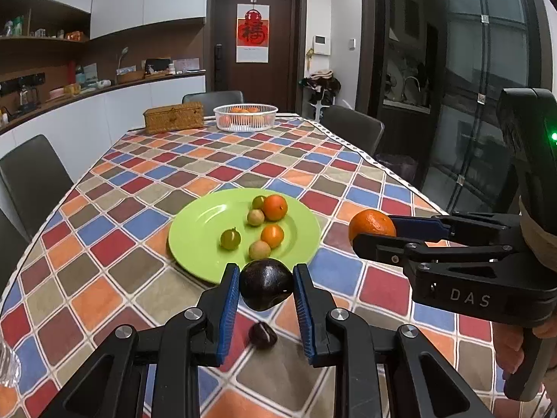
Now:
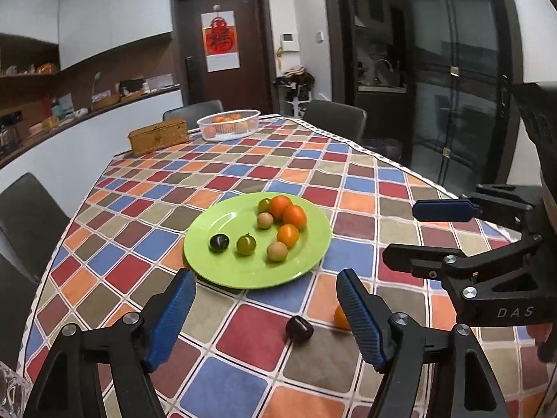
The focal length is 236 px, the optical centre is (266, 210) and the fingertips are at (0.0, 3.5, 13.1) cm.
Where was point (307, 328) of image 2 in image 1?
[270, 336]
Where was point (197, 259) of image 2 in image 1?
[178, 245]
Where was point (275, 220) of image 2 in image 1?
[266, 219]
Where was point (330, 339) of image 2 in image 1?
[293, 353]
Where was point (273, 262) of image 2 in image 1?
[253, 261]
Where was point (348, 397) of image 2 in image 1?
[297, 416]
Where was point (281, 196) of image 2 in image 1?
[277, 196]
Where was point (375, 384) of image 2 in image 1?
[329, 410]
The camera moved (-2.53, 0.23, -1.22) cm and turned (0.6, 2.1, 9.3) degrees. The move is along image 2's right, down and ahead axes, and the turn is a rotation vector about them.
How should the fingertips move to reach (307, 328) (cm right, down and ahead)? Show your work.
In image 1: (270, 336)
Lens distortion: too large to triangulate
Estimated depth ~ 21.1 cm
Right of the camera ~ 4.1 cm
Down from the camera ~ 11.7 cm
From the fingertips = (right, down, depth) - fingertips = (4.1, 11.7, 21.1) - (0.0, 3.5, 13.1) = (4.1, 8.2, 8.0) cm
Between the fingers? no
